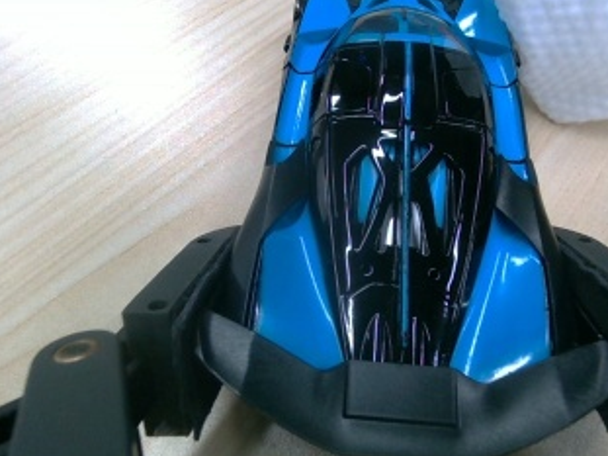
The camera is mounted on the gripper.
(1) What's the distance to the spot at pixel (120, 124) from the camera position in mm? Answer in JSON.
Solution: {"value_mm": 143}
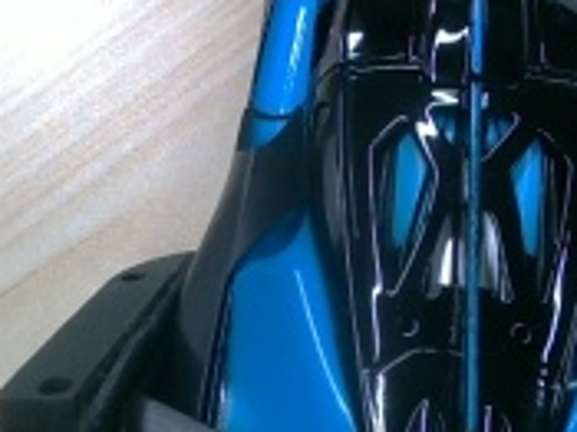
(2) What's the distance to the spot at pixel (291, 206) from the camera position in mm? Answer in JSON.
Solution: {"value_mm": 80}
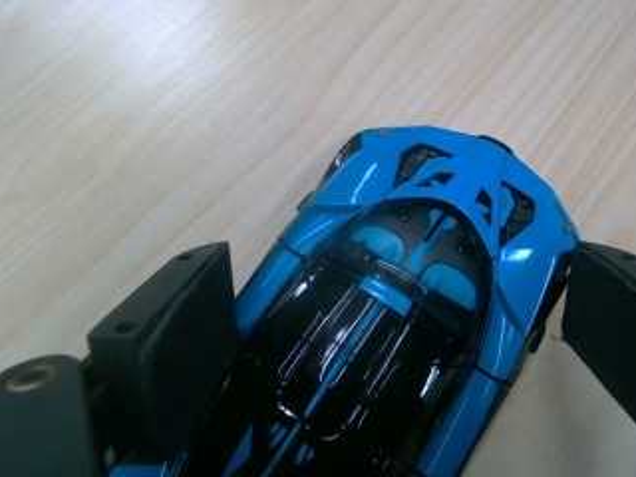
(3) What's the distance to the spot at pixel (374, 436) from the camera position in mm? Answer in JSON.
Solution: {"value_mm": 82}
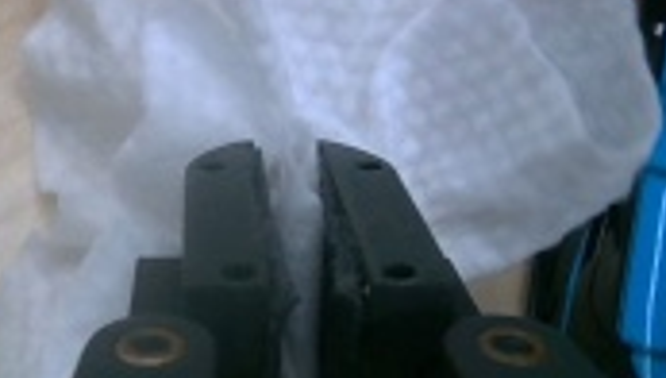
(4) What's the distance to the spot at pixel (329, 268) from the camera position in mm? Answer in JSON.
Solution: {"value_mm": 86}
